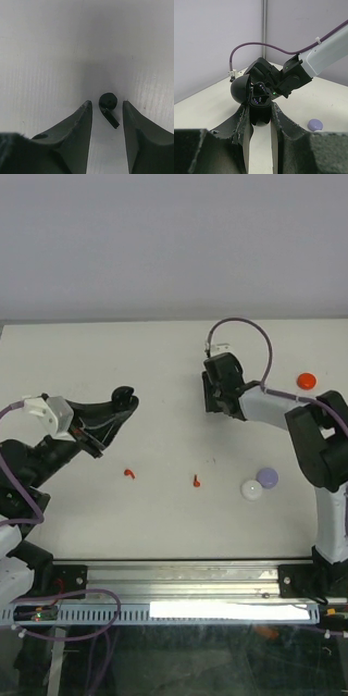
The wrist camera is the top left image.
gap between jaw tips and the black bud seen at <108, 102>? about 0.2 cm
